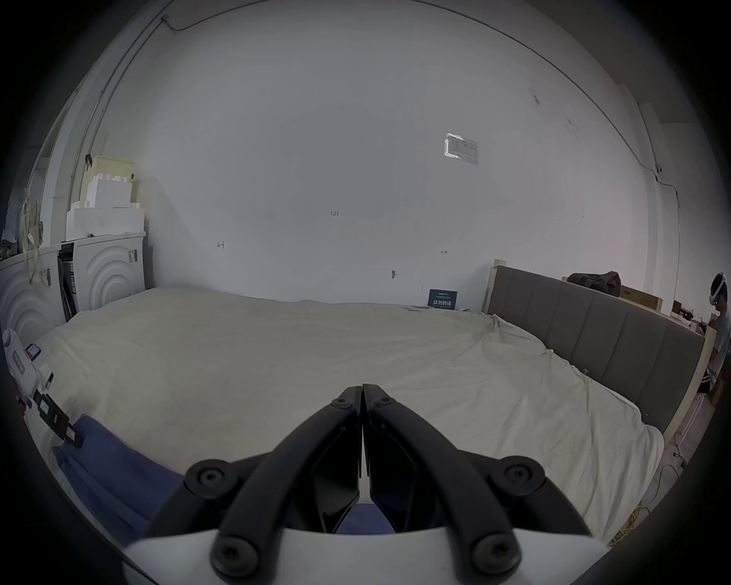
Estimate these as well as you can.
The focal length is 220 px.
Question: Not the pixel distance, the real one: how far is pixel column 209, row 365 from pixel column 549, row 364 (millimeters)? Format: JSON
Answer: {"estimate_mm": 1033}

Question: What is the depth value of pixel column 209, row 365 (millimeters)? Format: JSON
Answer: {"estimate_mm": 434}

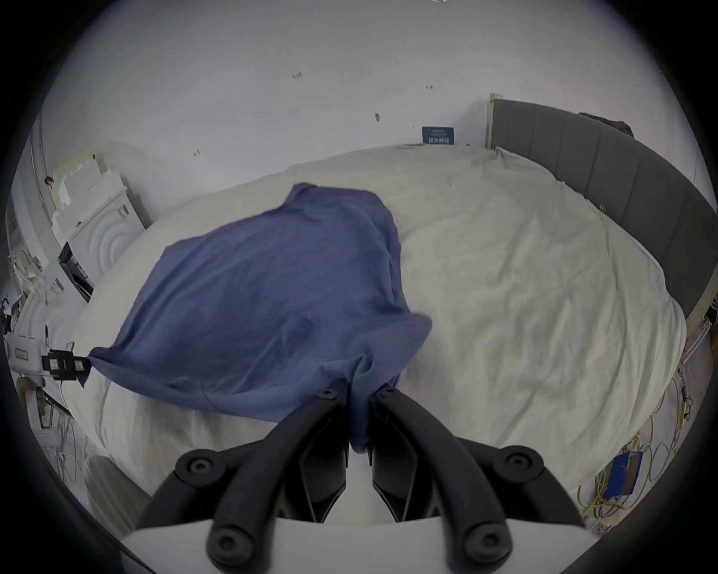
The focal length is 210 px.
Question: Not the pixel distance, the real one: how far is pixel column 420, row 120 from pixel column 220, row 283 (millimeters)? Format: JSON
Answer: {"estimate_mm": 1106}

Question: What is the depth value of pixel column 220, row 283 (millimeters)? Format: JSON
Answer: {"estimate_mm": 322}

